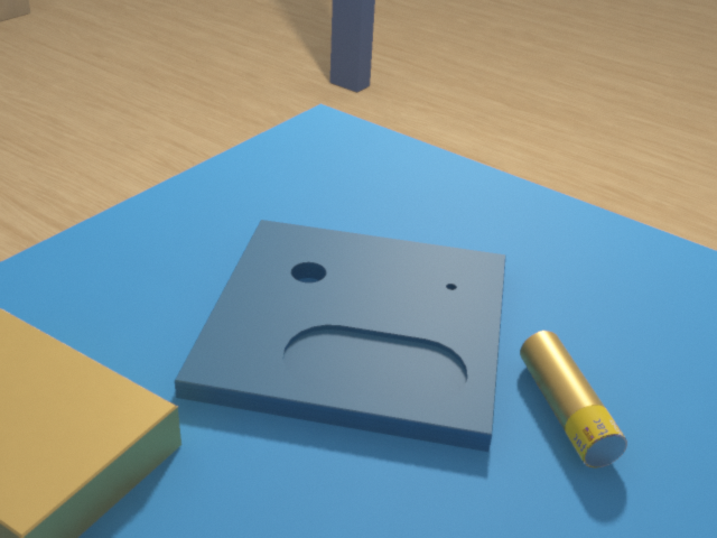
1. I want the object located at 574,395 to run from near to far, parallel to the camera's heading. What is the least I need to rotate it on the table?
16°
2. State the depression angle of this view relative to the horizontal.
36°
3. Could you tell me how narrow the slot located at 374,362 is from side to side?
5 cm
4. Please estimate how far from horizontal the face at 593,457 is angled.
90°
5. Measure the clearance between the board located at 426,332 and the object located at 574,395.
1 cm
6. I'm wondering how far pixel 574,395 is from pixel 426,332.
8 cm
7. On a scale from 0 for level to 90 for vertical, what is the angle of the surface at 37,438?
0°
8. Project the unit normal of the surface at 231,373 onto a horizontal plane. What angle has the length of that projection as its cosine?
90°
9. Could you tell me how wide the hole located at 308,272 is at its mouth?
2 cm
